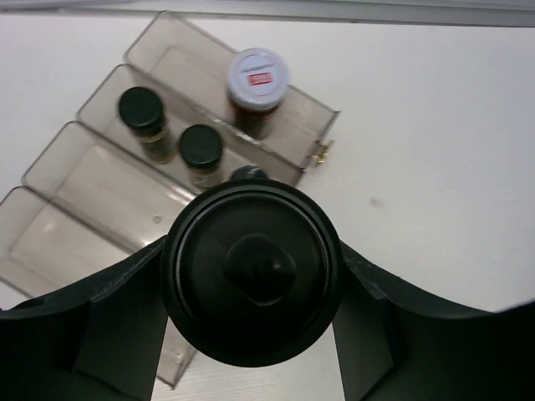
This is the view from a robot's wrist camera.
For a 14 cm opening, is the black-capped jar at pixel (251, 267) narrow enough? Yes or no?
Yes
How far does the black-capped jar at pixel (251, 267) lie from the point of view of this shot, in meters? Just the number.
0.085
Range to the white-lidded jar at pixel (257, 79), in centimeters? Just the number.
31.2
